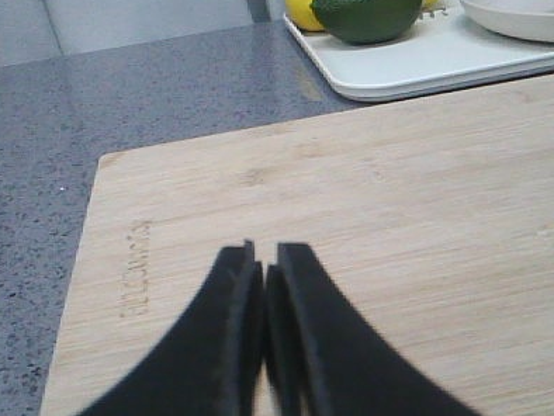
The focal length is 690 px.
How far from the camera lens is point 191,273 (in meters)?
0.263

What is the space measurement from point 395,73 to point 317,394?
0.417 m

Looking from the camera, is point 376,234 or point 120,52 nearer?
point 376,234

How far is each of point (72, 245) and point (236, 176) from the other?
0.084 metres

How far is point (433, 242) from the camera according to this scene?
26.0 cm

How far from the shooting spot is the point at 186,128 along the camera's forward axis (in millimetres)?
442

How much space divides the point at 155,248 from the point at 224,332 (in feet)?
0.647

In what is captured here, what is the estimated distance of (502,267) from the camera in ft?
0.794

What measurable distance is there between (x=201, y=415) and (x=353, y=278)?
0.180 m

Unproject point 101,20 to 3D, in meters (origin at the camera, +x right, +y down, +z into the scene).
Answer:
(-0.168, -0.180, 0.645)

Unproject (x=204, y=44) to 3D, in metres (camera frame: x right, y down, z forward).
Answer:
(-0.067, -0.152, 0.627)

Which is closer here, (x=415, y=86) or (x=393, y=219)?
(x=393, y=219)

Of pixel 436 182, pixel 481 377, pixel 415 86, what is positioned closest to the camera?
pixel 481 377

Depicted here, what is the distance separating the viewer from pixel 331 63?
50.9 cm

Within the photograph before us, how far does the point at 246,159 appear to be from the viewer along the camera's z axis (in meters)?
0.347

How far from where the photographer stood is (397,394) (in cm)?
7.5

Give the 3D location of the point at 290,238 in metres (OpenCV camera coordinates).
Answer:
(0.005, 0.012, 0.276)

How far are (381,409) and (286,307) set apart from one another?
0.112 feet

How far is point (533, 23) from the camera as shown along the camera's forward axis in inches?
18.40

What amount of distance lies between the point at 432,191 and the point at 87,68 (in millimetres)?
411

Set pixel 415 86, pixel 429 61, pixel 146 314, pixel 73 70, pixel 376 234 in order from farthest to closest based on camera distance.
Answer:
1. pixel 73 70
2. pixel 429 61
3. pixel 415 86
4. pixel 376 234
5. pixel 146 314

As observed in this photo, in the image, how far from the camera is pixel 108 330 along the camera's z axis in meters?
0.239
